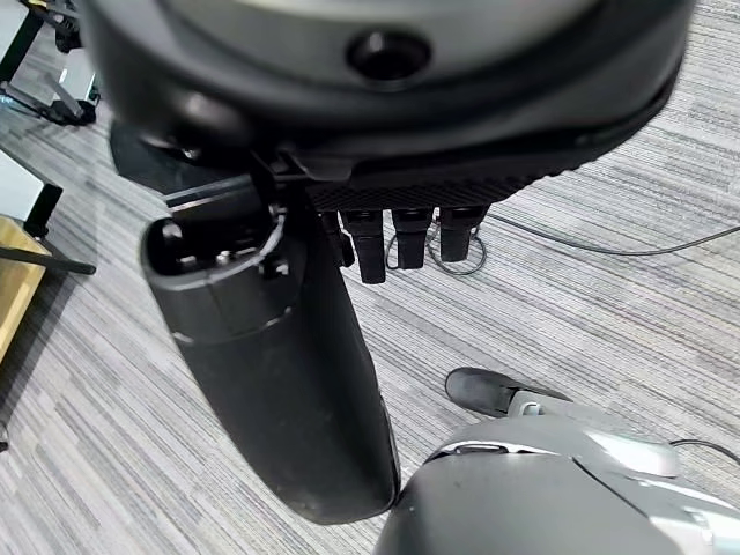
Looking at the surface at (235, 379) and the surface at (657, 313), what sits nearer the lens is the surface at (235, 379).
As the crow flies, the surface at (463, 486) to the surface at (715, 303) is 65 cm.
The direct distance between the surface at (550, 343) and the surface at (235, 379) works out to 62 cm.
